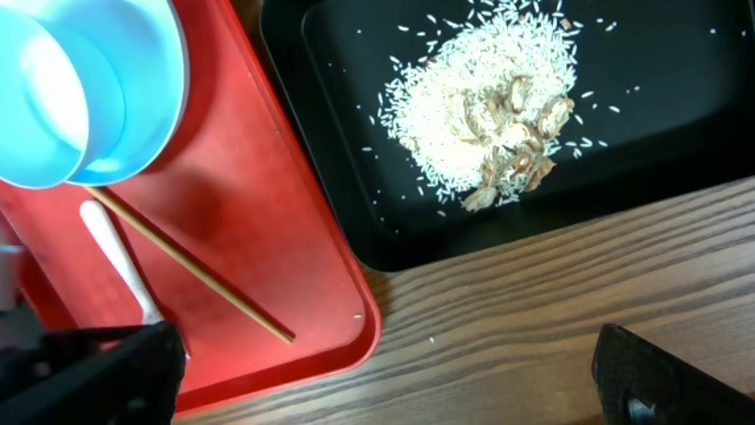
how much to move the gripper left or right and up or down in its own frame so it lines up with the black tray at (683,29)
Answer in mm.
167 mm right, 52 mm up

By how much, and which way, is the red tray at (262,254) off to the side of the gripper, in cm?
9.9 cm left

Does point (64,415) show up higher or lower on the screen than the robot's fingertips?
lower

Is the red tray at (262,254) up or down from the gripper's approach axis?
down

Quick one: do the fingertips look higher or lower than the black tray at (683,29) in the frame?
lower

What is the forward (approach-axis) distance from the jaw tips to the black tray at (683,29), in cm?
approx. 18.7 cm

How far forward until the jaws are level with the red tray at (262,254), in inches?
approx. 8.2 in

